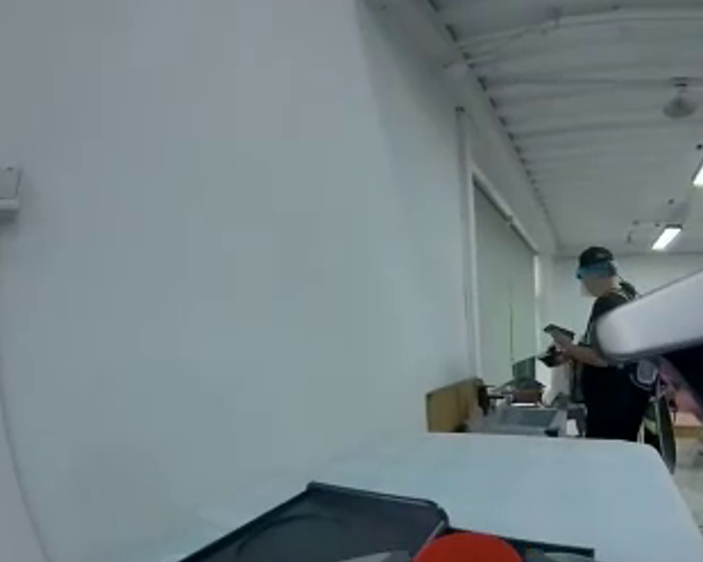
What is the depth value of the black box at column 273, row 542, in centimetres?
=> ~20.7 cm
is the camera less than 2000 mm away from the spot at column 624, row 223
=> no
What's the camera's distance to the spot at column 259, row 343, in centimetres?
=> ~83.4 cm
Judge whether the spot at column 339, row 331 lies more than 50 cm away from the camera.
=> yes
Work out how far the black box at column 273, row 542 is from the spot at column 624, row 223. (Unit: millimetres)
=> ~5502 mm
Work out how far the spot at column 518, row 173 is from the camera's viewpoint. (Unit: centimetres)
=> ~302.4 cm
